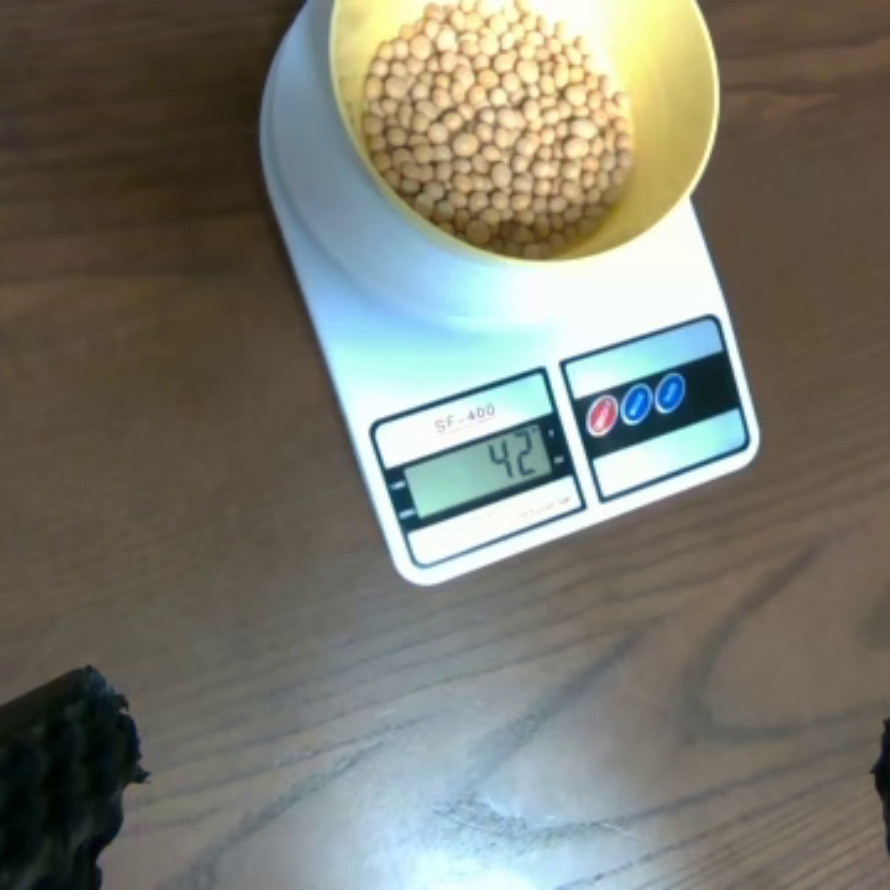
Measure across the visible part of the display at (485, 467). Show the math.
True size ≈ 5.0 cm
Edge pixels: (414, 493), (545, 447)
Size in pixels = √((545 - 414)² + (493 - 447)²) = 139 px
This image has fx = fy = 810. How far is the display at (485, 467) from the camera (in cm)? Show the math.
Distance = focal length × true size / size in pixels = 810 × 5.0 / 139 = 29.1 cm
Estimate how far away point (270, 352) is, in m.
0.294
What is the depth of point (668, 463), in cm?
30.9
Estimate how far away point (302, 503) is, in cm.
29.3
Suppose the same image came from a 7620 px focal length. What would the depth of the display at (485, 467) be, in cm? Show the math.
Distance = focal length × true size / size in pixels = 7620 × 5.0 / 139 = 274.1 cm
